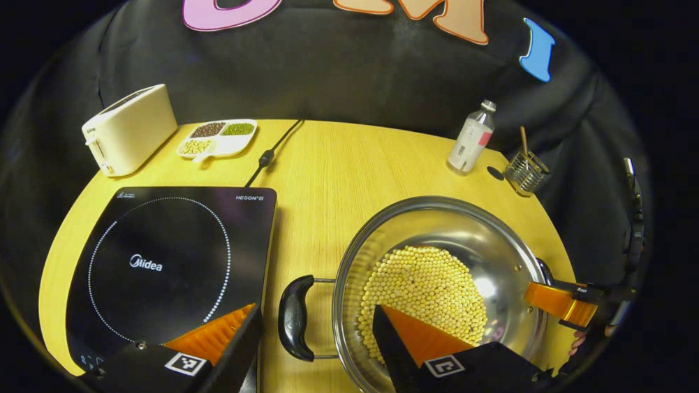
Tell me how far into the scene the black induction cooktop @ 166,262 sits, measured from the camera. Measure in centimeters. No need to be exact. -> 15 cm
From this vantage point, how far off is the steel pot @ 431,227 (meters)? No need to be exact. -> 0.25 m
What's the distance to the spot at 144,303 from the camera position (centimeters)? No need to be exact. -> 12 cm
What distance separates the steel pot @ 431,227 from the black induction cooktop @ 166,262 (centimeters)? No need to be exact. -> 29 cm
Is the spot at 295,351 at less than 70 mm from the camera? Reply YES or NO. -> NO
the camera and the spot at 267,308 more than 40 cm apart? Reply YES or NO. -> NO
